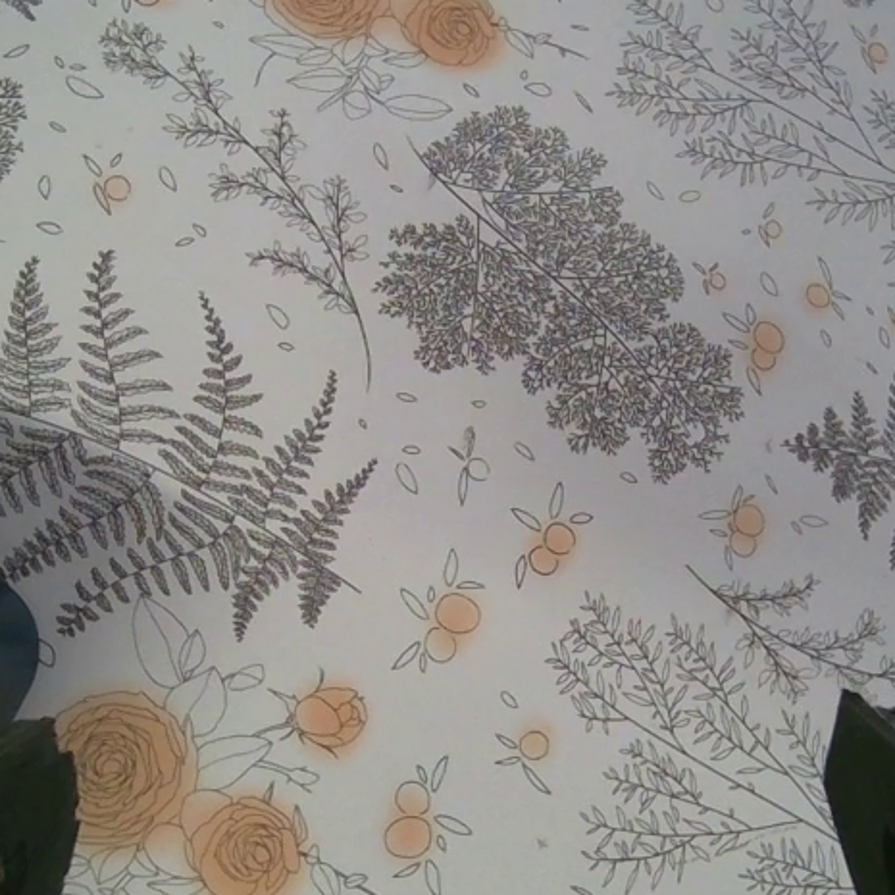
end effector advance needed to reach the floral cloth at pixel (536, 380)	16.5 centimetres
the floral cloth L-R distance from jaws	right 1.9 centimetres
